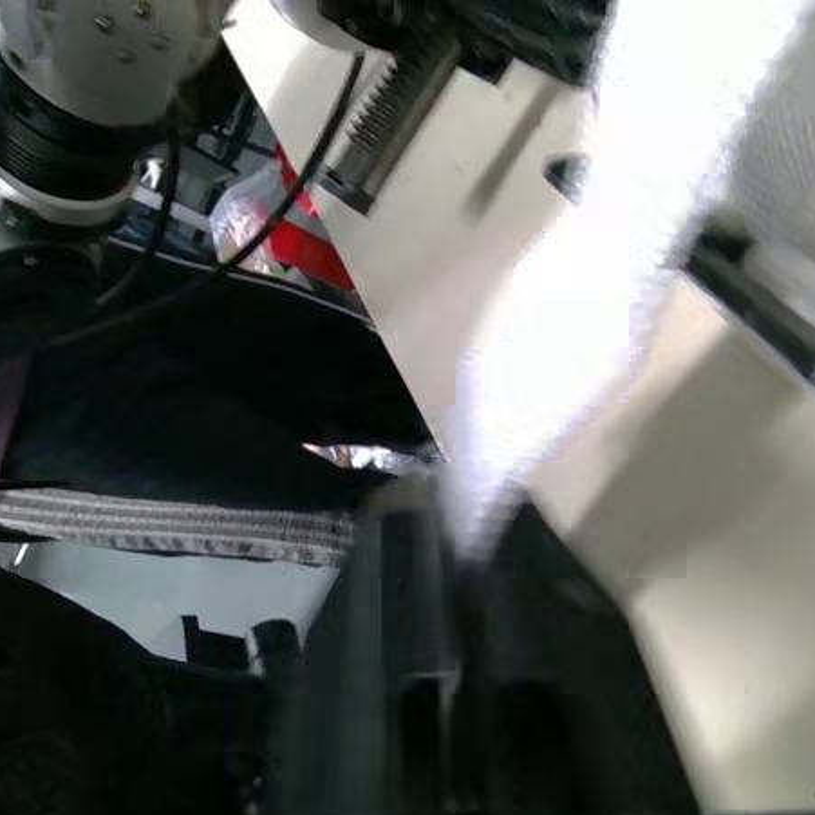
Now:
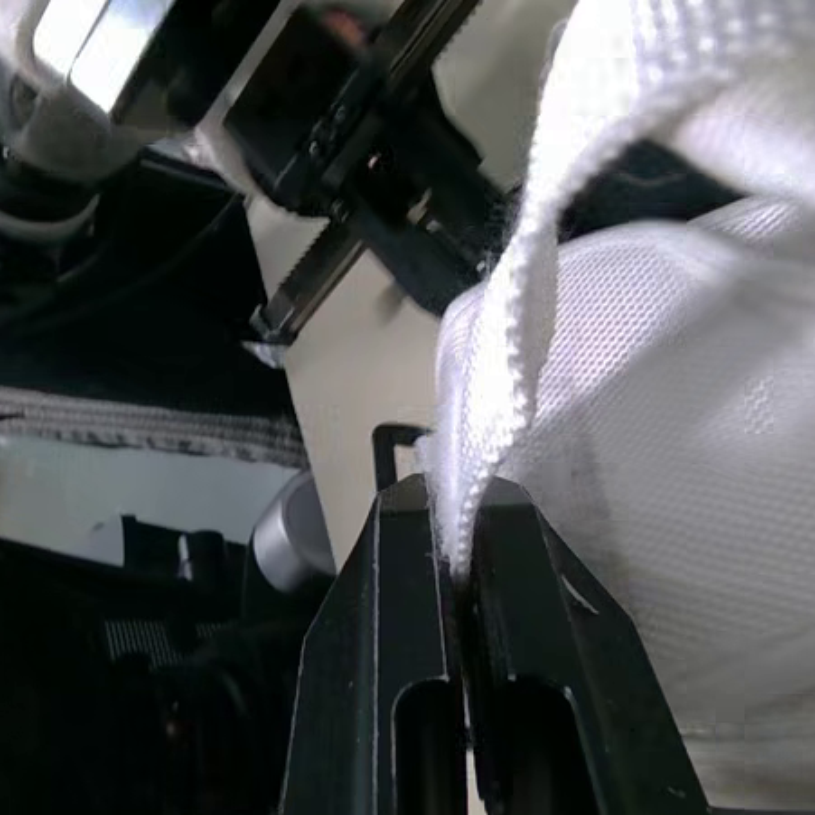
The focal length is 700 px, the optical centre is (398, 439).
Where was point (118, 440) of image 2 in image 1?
[175, 546]
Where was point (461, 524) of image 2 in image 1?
moved
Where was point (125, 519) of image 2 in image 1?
[186, 619]
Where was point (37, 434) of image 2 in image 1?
[91, 541]
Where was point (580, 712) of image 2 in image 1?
on the gripper
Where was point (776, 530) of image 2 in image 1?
out of view
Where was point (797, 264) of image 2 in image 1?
out of view
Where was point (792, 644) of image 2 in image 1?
out of view
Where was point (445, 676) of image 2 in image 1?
on the gripper
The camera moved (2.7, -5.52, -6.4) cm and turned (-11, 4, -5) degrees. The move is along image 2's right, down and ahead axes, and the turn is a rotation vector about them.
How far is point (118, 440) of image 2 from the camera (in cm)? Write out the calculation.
Same point in image 1: (175, 546)
Lens distortion: small
With the camera's turn undone = (175, 546) rotated by (11, -4, 5) degrees = (119, 390)
Disparity in y = 390 - 440 = -50 px
Pixels from centre = 390 - 439 = -49 px
Depth = (focal length × move down - pixels from centre × move ahead) / disparity = (700 × (-5.52) - (-49) × (-6.4)) / (-50) = (-3864 - 313.6) / (-50) = -4177.6 / (-50) = 83.6 cm
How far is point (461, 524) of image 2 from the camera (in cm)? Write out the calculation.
Same point in image 1: it moved, so can't triangulate
Estimated depth ≈ 7.2 cm
